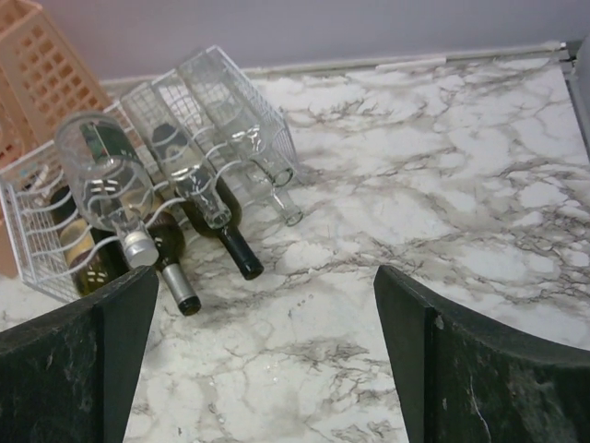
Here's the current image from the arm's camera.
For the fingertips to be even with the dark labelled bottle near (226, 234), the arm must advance 10.2 inches.
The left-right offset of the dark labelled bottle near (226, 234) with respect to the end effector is 2.7 inches to the left.
